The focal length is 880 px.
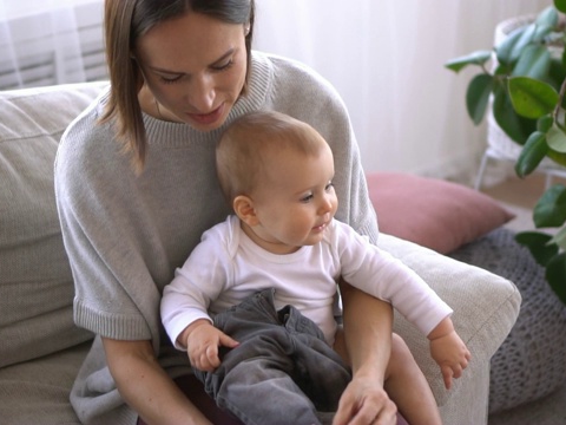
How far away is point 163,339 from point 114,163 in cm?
30

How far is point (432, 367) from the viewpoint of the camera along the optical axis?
1401 mm

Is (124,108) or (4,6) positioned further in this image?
(4,6)

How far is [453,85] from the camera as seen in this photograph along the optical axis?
303 centimetres

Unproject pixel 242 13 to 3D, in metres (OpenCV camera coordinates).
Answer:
(-0.06, -0.27, 1.22)

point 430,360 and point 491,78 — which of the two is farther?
point 491,78

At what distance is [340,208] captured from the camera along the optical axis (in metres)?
1.47

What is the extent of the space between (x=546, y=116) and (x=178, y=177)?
80 centimetres

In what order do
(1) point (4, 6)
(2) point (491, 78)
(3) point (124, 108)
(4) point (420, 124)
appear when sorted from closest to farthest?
(3) point (124, 108) < (1) point (4, 6) < (2) point (491, 78) < (4) point (420, 124)

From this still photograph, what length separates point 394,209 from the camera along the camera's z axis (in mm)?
2078

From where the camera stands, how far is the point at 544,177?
10.8 ft

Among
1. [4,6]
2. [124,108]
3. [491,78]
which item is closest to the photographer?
[124,108]

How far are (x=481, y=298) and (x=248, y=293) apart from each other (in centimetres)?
42

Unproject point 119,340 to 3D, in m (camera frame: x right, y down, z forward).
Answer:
(-0.24, 0.19, 1.32)

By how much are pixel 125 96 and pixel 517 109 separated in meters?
0.92

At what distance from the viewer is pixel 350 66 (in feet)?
8.64

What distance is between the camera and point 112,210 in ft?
4.25

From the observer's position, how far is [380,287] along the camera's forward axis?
1.36 meters

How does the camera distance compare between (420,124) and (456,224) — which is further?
(420,124)

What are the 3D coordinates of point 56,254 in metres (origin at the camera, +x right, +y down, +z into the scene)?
(-0.39, 0.07, 1.52)

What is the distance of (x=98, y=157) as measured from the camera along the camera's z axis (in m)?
1.29

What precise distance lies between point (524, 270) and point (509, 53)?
1.80 feet

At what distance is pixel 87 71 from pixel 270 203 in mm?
971
